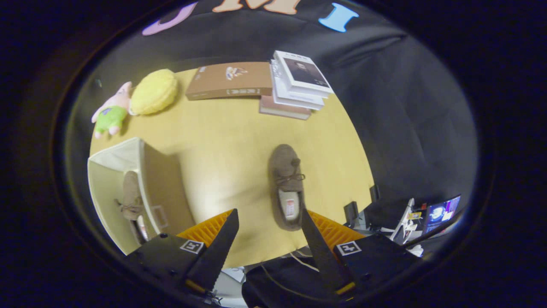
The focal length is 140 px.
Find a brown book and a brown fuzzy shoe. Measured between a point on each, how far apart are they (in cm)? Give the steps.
Brown book: at (236, 78), depth ≈ 35.3 cm
Brown fuzzy shoe: at (287, 176), depth ≈ 29.7 cm
Offset in the image plane ≈ 36.1 cm
Depth offset = 35.3 − 29.7 = 5.6 cm
Total distance = √(offset in the image plane² + depth offset²) = √(36.1² + 5.6²) = 36.5 cm
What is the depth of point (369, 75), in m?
0.637
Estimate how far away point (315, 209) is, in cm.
37.2
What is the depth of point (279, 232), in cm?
32.3
